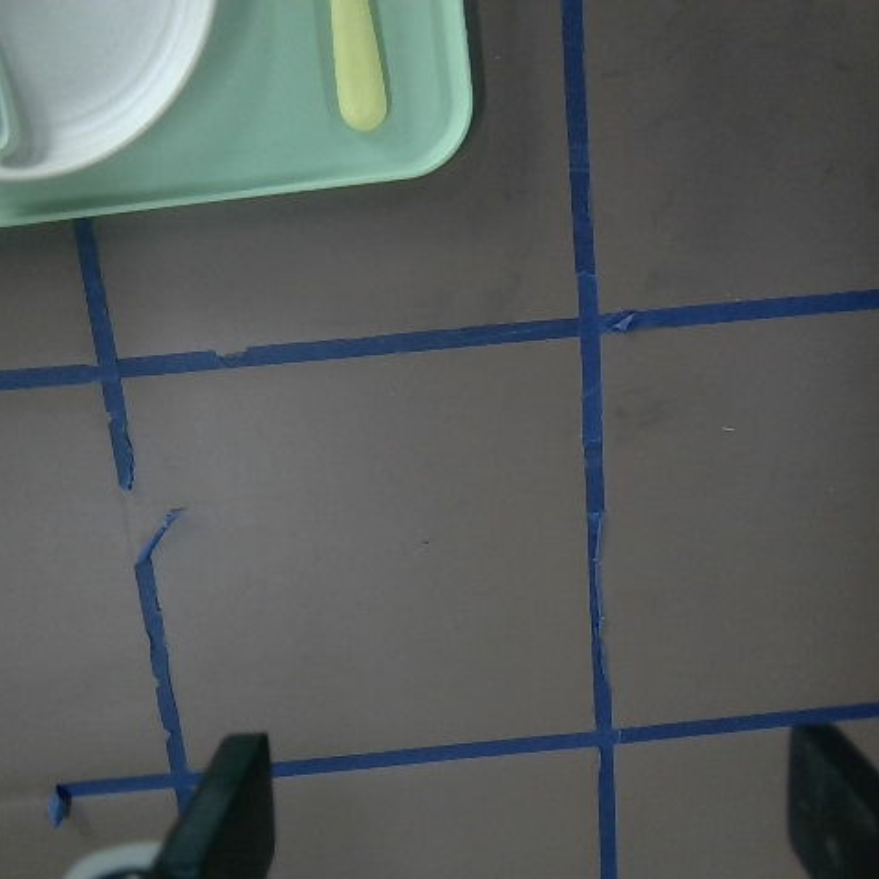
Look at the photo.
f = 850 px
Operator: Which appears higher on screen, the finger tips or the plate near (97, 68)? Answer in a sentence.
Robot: In the picture, the plate near (97, 68) appears higher than the finger tips.
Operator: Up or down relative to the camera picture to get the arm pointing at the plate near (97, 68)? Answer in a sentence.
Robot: Head up to aim at the plate near (97, 68).
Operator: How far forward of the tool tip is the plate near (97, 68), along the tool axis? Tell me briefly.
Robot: Estimated 9.7 in.
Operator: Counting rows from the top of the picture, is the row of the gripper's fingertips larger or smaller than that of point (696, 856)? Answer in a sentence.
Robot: The row number is smaller for the gripper's fingertips.
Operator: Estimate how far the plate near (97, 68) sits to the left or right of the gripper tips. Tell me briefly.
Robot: Approximately 7.1 in left.
